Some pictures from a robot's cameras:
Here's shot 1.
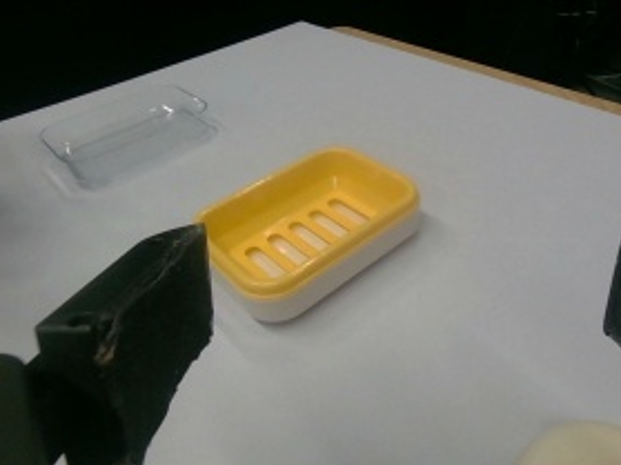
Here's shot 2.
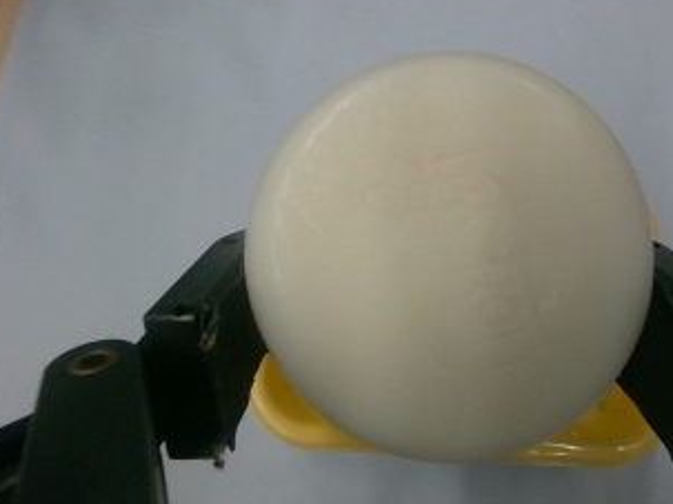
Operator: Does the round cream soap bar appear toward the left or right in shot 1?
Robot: right
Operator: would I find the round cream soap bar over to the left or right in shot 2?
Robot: right
